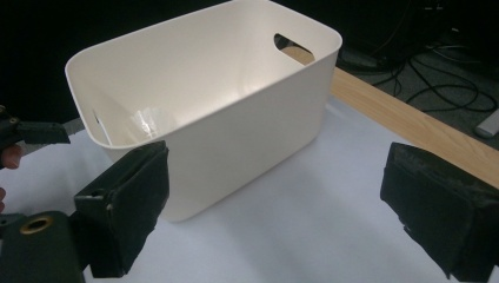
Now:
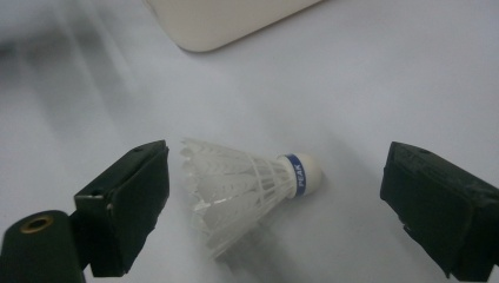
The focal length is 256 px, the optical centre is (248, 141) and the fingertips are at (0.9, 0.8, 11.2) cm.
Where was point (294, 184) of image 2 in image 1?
out of view
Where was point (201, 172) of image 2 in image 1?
out of view
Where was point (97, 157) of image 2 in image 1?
out of view
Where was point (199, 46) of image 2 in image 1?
[182, 220]
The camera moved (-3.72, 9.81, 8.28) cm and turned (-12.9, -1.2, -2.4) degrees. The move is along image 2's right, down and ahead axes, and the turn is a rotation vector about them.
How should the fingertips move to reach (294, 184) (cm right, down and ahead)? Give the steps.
Same point in image 1: out of view, so can't triangulate
Depth ≈ 14.1 cm
Right of the camera = (x - centre x) * depth / focal length = (294 - 248) * 14.1 / 256 = 2.5 cm
Down from the camera = (y - centre y) * depth / focal length = (184 - 141) * 14.1 / 256 = 2.4 cm
From the fingertips = (right, down, depth) - fingertips = (2.5, 2.4, 14.1) - (0.9, 0.8, 11.2) = (1.6, 1.6, 2.9) cm
Is that point where the fingertips would close? no
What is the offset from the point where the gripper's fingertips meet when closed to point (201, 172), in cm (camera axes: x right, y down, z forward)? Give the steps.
Same point in image 1: out of view, so can't triangulate
Depth ≈ 11.2 cm
Right of the camera = (x - centre x) * depth / focal length = (201 - 248) * 11.2 / 256 = -2.1 cm
Down from the camera = (y - centre y) * depth / focal length = (172 - 141) * 11.2 / 256 = 1.4 cm
From the fingertips = (right, down, depth) - fingertips = (-2.1, 1.4, 11.2) - (0.9, 0.8, 11.2) = (-3.0, 0.6, 0.0) cm
Is that point where the fingertips would close? maybe
